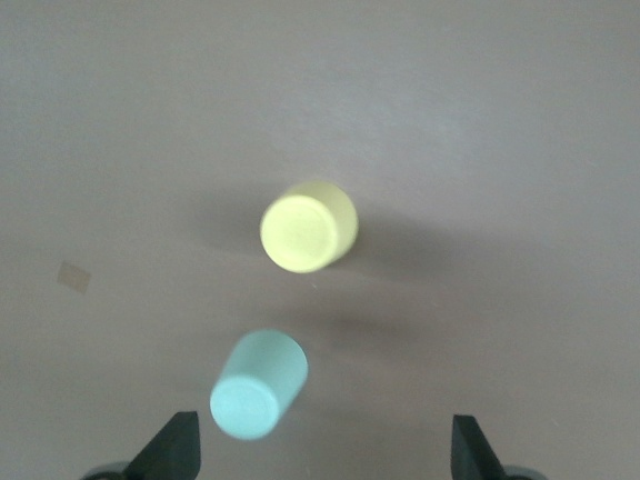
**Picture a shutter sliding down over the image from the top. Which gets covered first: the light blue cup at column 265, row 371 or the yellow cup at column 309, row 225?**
the yellow cup

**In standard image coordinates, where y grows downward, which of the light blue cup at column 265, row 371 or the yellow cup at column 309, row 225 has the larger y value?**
the light blue cup

